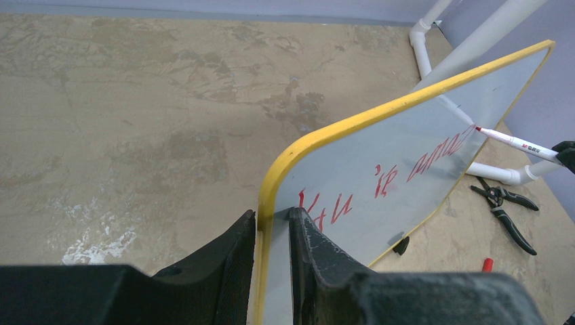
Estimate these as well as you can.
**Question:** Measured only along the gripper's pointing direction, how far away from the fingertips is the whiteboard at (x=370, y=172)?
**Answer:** 41mm.

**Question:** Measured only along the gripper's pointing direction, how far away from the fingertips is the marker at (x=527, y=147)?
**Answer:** 117mm.

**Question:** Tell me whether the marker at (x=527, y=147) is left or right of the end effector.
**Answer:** The marker at (x=527, y=147)? right.

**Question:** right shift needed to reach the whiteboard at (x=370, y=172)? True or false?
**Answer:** True

